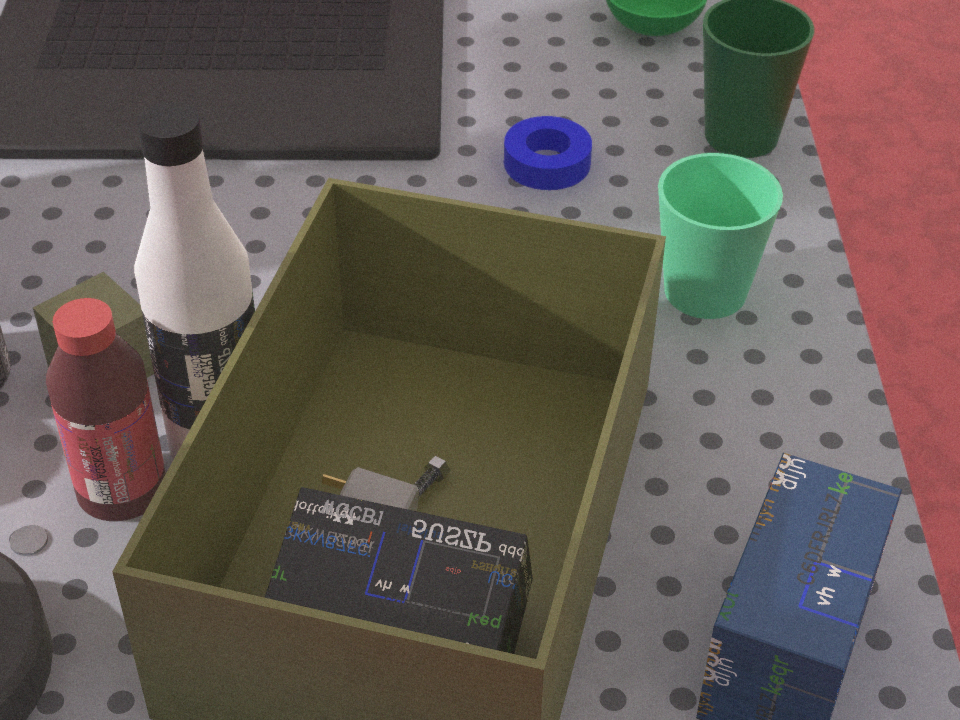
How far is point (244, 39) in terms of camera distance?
3.950 feet

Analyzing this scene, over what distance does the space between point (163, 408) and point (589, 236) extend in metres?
0.260

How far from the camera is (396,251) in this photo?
0.926 meters

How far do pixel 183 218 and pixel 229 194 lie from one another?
1.016ft

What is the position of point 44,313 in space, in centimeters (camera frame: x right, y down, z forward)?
(-26.0, -2.8, 92.4)

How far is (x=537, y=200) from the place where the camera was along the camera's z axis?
1085 millimetres

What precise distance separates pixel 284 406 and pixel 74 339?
0.143 metres

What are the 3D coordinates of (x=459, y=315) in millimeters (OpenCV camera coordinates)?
(-13, -27, 949)

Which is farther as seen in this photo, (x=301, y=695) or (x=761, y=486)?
(x=761, y=486)

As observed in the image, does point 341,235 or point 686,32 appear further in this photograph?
point 686,32

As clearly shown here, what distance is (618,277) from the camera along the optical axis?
0.895 m

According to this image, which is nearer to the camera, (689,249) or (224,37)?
(689,249)

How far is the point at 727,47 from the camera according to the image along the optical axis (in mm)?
1054

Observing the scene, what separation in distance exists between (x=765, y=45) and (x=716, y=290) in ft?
0.785

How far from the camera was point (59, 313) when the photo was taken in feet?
2.631

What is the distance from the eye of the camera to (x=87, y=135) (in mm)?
1114

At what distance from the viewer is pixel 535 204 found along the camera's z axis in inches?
42.57
